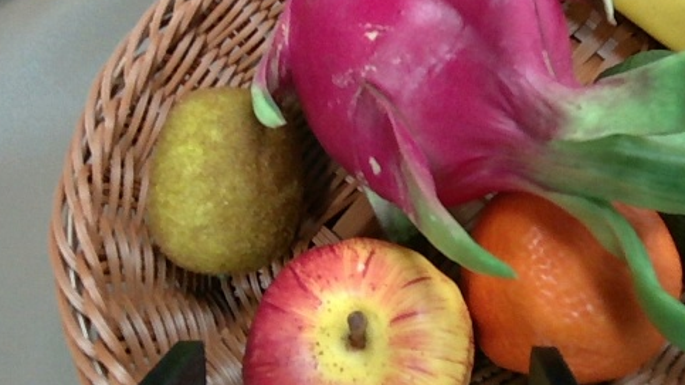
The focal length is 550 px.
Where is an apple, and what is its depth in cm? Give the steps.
Position in the image: (359, 351)
Edge pixels: (249, 337), (468, 381)
Apparent size = sqrt((468 - 249)^2 + (381 - 337)^2) = 223 px
Physical size: about 6.6 cm
Distance = focal length * physical size / apparent size = 550 * 6.6 / 223 = 16.3 cm
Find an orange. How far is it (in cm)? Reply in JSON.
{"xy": [570, 301], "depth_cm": 16.1}
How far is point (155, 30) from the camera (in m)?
0.203
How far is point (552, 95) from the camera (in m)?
0.154
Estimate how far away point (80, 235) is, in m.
0.171
